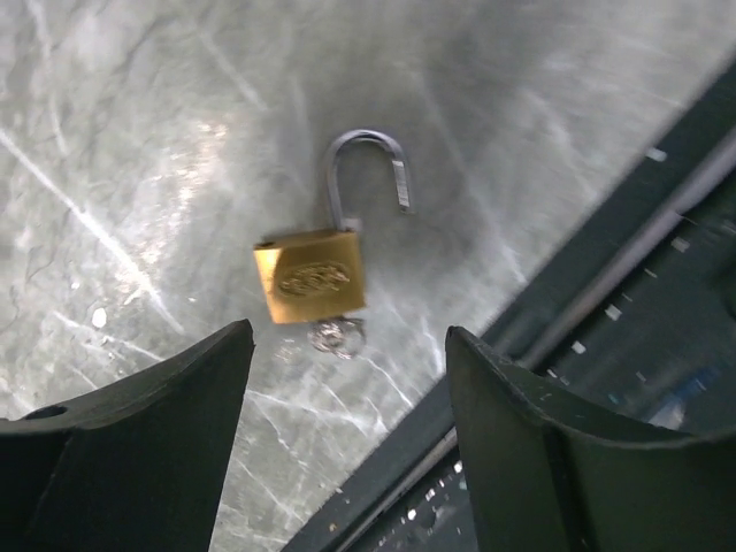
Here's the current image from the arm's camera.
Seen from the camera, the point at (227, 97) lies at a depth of 14.9 centimeters.
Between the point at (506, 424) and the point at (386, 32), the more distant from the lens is the point at (386, 32).
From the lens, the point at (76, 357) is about 18.5 centimeters away.
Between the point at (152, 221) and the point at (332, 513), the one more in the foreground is the point at (152, 221).
